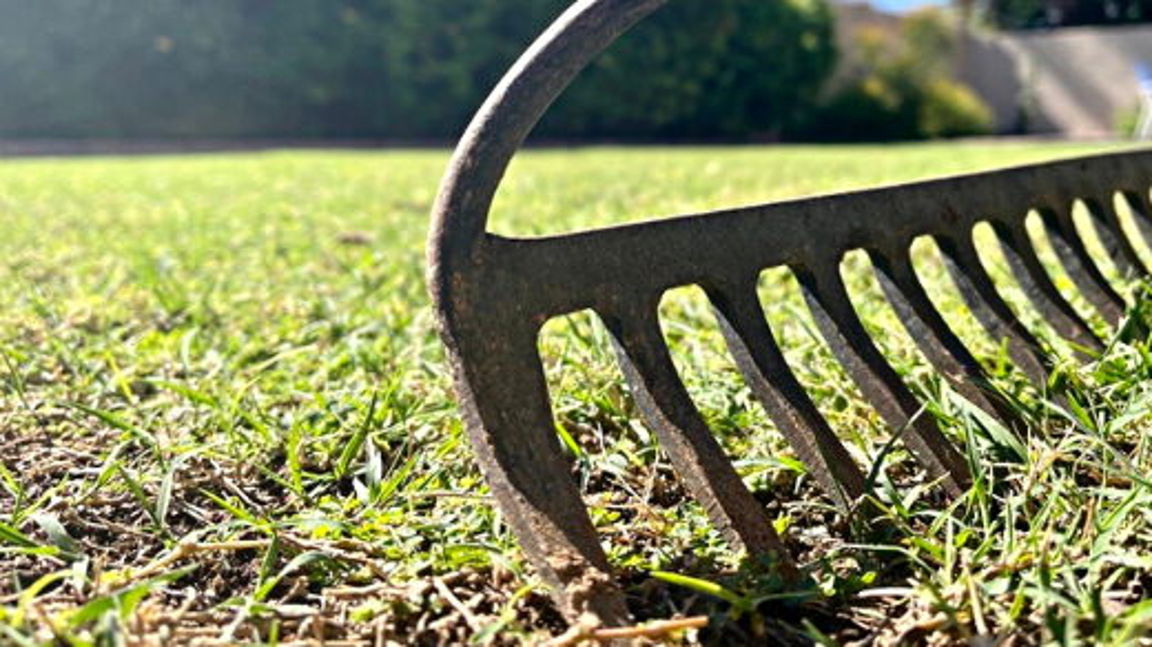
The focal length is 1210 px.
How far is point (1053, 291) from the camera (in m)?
0.44
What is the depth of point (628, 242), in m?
0.34
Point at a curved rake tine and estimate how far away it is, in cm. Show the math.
Pixel: (532, 473)
Endpoints: (481, 353), (603, 619)
Apparent size = sqrt((603 - 481)^2 + (619 - 353)^2) = 293 px
True size ≈ 7.2 cm
Distance from the camera = focal length * true size / apparent size = 1210 * 7.2 / 293 = 29.7 cm
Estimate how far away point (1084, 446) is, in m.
0.36
